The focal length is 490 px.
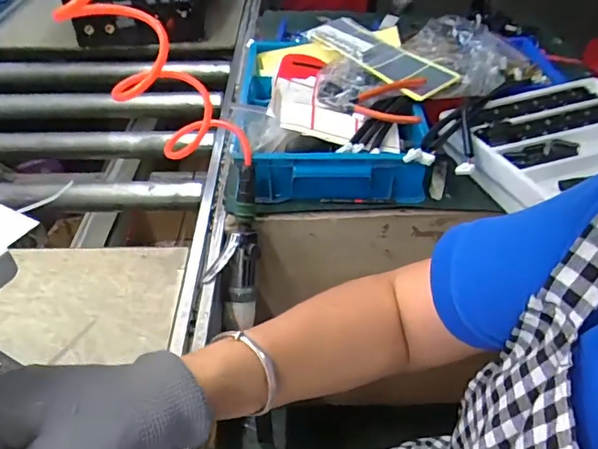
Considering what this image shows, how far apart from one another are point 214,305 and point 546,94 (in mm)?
627

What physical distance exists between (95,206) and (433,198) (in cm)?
52.6

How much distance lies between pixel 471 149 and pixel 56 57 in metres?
0.96

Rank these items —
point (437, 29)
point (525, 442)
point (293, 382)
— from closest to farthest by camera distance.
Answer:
1. point (525, 442)
2. point (293, 382)
3. point (437, 29)

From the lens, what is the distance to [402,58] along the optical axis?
31.78 inches

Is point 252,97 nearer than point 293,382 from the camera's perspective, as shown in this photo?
No

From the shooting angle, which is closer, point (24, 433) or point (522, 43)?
point (24, 433)

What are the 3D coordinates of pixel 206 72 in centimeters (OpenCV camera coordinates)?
(-21.2, -34.9, 113.1)

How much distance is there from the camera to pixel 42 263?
641 mm

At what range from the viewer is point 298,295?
776 mm

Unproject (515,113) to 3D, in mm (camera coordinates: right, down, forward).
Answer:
(331, -170, 753)

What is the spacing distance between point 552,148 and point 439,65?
22.2cm

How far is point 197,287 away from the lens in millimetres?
628

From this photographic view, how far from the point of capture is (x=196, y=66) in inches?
44.45

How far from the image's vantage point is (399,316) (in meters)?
0.40

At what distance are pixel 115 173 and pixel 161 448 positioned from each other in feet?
3.64

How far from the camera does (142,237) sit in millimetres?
1222

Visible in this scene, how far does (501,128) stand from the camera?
2.344 ft

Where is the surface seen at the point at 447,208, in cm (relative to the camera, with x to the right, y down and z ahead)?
(20.7, -2.3, 68.4)

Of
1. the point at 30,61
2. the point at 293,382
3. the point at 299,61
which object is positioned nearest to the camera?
the point at 293,382

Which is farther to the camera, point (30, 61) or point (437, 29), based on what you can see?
point (30, 61)

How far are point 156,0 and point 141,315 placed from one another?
806 mm

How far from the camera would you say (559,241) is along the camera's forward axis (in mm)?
318
